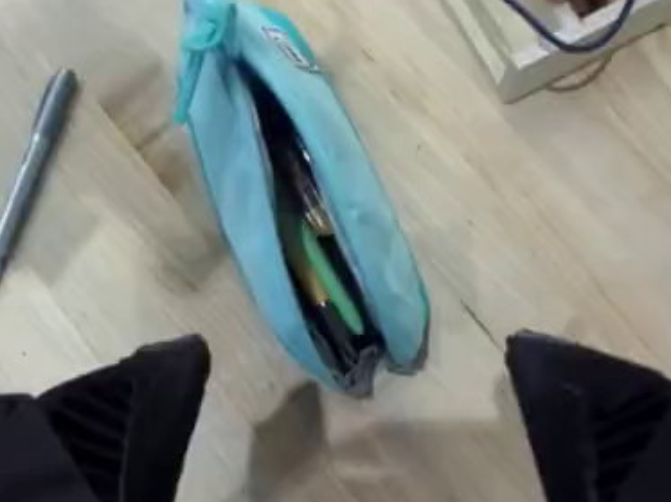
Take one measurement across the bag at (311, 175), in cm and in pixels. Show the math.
Physical size: about 7.9 cm
Edge pixels: (219, 220), (363, 150)
Size in pixels = sqrt((363 - 219)^2 + (220 - 150)^2) = 160 px
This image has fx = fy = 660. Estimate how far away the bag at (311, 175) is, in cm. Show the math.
Distance from the camera = focal length * physical size / size in pixels = 660 * 7.9 / 160 = 32.6 cm
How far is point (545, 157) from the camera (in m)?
0.384
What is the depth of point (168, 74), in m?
0.404
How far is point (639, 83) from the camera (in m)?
0.389
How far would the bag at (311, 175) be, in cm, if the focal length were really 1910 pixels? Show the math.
Distance from the camera = focal length * physical size / size in pixels = 1910 * 7.9 / 160 = 94.3 cm
